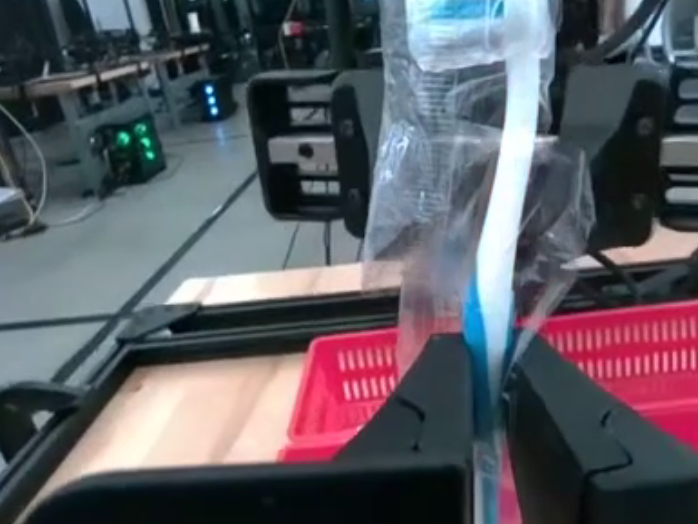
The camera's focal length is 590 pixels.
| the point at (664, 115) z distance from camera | 168 millimetres |
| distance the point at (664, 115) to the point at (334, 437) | 249 millimetres |
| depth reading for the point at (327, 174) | 230 millimetres |
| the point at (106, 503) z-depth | 39 millimetres |
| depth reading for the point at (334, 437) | 342 millimetres |
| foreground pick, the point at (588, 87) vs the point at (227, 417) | the point at (588, 87) |
